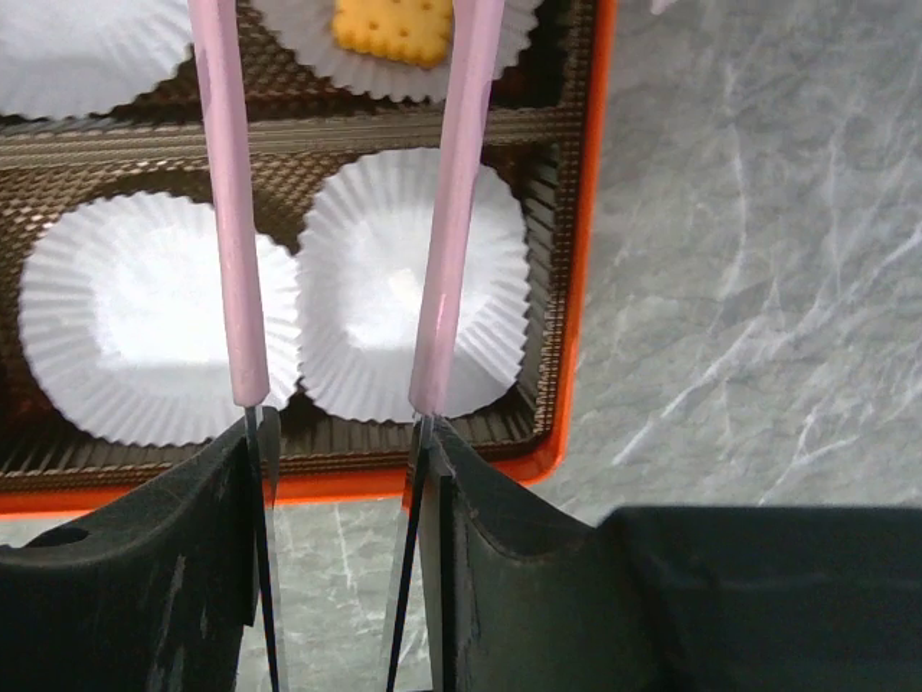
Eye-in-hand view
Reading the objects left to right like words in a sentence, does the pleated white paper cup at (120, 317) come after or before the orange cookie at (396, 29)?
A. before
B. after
A. before
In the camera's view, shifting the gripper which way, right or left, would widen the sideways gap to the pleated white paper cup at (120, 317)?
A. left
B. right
B. right
